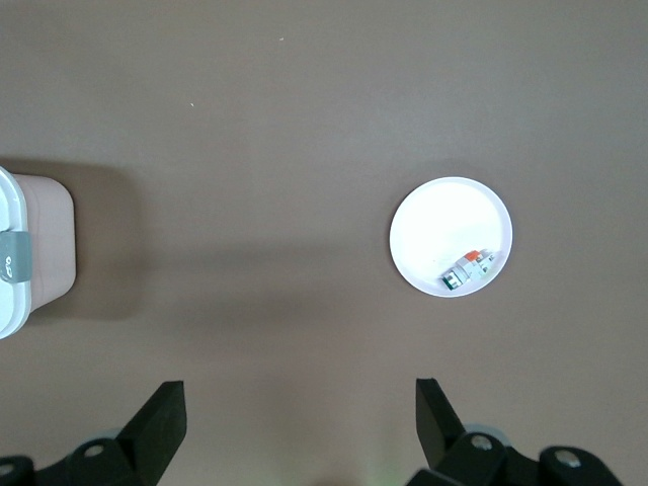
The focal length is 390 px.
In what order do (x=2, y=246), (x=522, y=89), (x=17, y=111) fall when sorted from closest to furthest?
(x=2, y=246) < (x=522, y=89) < (x=17, y=111)

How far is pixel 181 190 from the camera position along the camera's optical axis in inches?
24.39

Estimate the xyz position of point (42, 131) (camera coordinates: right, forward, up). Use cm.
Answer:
(-45.1, 61.5, 18.0)

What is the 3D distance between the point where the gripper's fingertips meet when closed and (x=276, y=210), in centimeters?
47.2

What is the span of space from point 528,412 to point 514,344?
124mm

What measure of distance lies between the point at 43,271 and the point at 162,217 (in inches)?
7.00

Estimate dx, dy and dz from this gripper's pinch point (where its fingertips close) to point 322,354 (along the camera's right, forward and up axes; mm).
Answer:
(4, 487, -123)

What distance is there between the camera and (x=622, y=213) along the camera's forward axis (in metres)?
0.59

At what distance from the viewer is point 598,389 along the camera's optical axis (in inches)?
25.04

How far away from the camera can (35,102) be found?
1.996 ft

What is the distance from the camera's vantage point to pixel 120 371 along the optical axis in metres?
0.68

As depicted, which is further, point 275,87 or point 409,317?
point 409,317

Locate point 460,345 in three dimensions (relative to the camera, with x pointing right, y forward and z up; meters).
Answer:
(0.218, 0.636, -0.165)

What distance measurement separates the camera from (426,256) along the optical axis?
612mm

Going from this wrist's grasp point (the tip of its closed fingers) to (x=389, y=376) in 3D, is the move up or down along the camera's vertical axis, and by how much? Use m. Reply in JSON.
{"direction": "down", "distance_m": 0.159}

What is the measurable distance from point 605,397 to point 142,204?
0.82 metres

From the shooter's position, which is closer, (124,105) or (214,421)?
(124,105)

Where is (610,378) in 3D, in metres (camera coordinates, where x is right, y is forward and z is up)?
(0.462, 0.632, -0.218)

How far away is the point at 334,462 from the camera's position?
2.237 feet

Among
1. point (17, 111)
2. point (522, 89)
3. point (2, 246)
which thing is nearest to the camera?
point (2, 246)

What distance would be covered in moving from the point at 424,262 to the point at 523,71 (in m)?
0.32

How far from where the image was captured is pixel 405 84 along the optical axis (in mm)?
578

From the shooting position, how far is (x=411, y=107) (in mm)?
583

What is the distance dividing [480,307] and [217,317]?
42.9 cm

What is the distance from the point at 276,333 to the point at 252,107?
0.36 metres

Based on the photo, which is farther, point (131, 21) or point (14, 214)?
point (131, 21)

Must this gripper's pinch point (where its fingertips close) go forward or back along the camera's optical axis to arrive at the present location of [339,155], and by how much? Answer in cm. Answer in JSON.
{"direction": "forward", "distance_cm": 43.5}
